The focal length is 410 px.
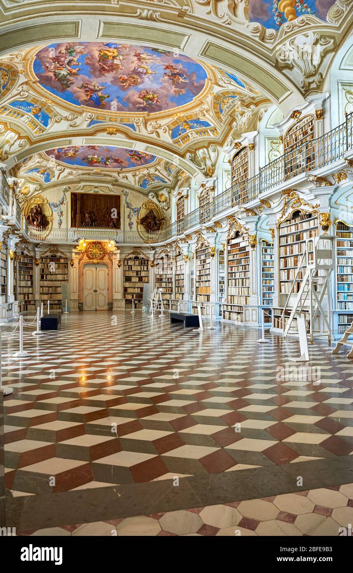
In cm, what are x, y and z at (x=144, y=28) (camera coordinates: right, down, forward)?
(-92, -735, 1167)

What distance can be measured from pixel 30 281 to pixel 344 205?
2000 centimetres

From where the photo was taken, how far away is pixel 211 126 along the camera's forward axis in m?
17.7

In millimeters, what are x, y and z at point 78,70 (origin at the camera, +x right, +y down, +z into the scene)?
(-3541, -7788, 14758)

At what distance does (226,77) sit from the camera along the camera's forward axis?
13953mm

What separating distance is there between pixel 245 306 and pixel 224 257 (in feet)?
14.2

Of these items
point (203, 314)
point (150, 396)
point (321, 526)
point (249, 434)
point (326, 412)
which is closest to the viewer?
point (321, 526)

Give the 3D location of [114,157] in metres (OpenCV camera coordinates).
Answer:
(-3.57, -7.42, 23.61)

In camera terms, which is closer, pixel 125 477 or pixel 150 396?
pixel 125 477

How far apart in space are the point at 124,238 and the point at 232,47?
17648 mm

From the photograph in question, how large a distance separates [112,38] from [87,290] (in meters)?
18.0

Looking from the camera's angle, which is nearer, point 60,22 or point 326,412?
point 326,412

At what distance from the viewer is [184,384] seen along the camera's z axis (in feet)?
18.0

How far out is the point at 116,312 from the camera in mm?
24969

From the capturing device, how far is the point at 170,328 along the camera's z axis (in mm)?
13703

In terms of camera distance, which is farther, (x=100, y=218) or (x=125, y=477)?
(x=100, y=218)

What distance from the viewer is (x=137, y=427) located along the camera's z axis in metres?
3.73

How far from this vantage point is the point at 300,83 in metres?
11.7

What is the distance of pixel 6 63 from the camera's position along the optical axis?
13344mm

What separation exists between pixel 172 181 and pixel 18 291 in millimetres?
11315

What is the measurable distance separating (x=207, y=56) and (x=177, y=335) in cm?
845

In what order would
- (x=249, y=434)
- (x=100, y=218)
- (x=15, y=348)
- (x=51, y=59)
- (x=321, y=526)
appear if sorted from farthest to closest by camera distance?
(x=100, y=218) → (x=51, y=59) → (x=15, y=348) → (x=249, y=434) → (x=321, y=526)

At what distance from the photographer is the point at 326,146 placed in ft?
35.4
